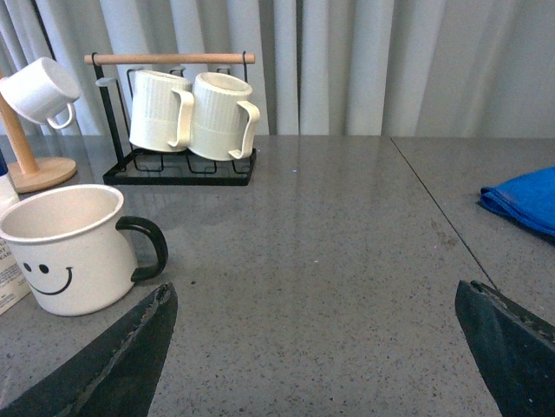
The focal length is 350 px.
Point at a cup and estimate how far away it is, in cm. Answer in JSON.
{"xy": [65, 248], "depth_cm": 24.7}
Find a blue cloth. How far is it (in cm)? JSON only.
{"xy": [524, 201], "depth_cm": 40.7}
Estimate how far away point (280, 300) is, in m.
0.303
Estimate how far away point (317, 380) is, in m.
0.239
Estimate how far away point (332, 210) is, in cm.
43.7
